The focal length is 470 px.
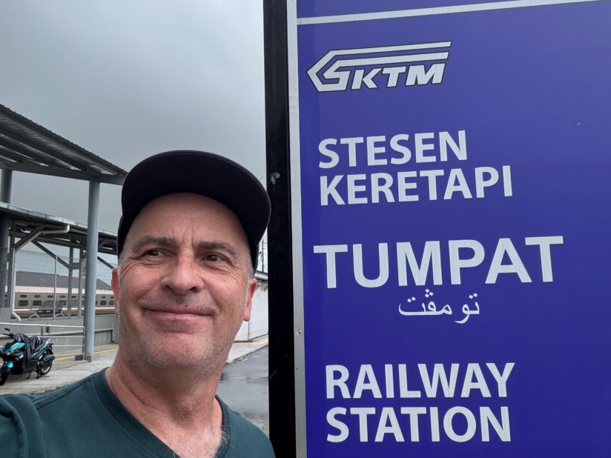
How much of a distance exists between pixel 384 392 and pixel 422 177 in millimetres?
687

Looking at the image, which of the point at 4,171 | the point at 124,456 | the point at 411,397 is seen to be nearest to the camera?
the point at 124,456

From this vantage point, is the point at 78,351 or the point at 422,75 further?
the point at 78,351

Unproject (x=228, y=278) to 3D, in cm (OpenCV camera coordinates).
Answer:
(-20, 13, 123)

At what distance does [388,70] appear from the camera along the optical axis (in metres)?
1.58

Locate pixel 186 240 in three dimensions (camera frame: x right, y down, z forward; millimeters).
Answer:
(-298, 29, 1202)

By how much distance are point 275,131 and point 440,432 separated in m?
1.09

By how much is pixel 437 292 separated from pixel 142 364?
0.87m

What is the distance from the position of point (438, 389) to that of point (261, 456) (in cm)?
56

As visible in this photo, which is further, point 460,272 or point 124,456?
point 460,272

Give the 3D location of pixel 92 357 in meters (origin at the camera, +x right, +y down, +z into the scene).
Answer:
(-6.18, 3.74, 14.02)

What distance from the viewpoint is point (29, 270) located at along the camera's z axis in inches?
615

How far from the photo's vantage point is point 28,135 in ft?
36.3

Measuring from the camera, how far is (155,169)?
124cm

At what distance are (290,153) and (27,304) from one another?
21963mm

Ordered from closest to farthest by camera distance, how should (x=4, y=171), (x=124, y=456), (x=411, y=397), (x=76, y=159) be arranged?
(x=124, y=456) < (x=411, y=397) < (x=76, y=159) < (x=4, y=171)

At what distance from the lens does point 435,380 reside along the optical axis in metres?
1.42

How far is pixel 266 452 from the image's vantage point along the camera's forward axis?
4.58 feet

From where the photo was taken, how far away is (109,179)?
45.7 feet

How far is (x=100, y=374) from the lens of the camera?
1193mm

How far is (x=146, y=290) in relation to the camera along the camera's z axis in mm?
1144

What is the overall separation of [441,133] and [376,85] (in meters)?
0.27
